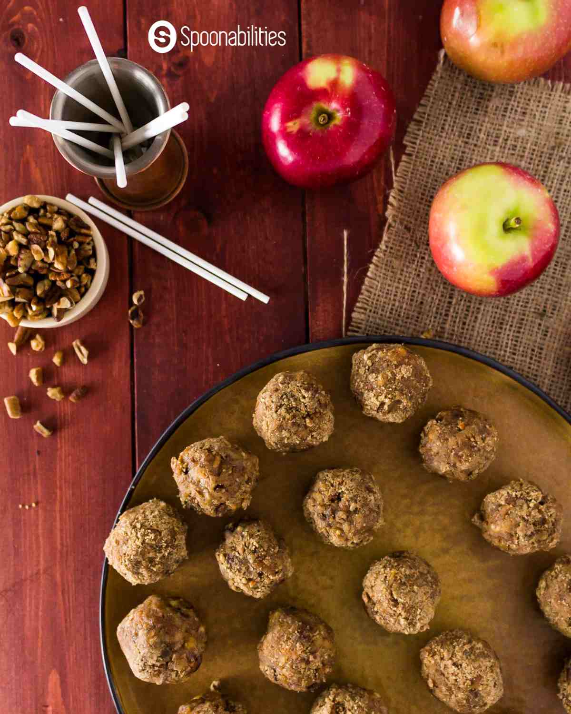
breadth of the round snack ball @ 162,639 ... 2 inches
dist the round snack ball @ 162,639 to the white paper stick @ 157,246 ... 8 inches
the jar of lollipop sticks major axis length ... 3 inches
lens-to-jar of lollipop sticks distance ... 20 inches
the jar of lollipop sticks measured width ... 2 inches
